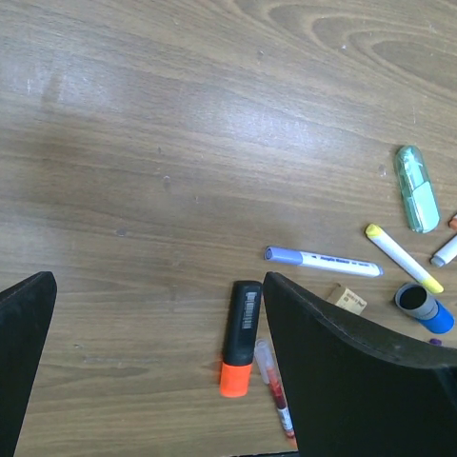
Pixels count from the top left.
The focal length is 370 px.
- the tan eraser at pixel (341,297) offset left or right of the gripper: Right by 165 millimeters
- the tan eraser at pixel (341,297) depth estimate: 351 millimeters
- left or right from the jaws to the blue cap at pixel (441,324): Right
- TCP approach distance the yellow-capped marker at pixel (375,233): 129 millimeters
